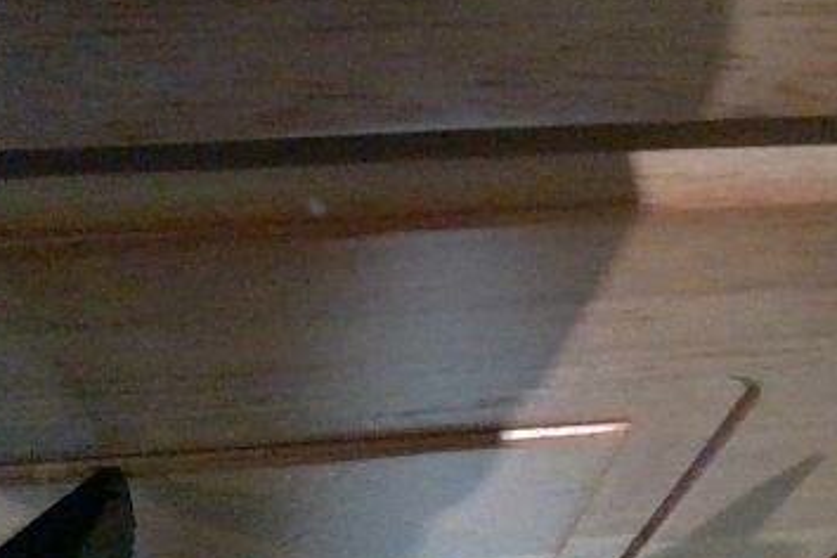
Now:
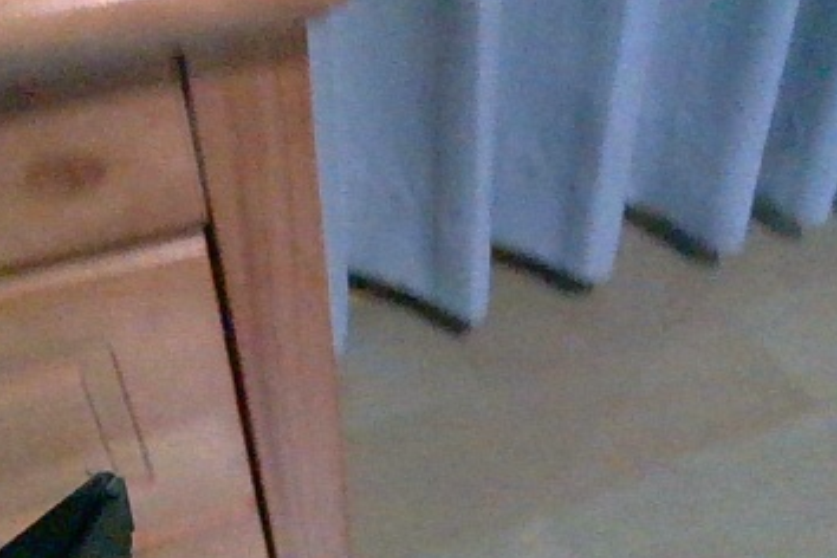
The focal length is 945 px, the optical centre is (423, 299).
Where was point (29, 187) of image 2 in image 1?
out of view
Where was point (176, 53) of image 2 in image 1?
out of view
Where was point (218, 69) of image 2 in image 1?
out of view
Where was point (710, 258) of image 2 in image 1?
out of view
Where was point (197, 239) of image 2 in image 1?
out of view
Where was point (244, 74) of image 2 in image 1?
out of view
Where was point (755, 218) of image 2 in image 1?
out of view
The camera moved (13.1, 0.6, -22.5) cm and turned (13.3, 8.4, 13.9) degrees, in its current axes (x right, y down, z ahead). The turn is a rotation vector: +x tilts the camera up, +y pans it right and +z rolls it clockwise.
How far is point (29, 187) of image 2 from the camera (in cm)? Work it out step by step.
In image 1: out of view, so can't triangulate
Depth by eye ≈ 27.4 cm
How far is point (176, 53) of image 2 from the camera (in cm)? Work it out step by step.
In image 1: out of view, so can't triangulate
Depth by eye ≈ 26.8 cm
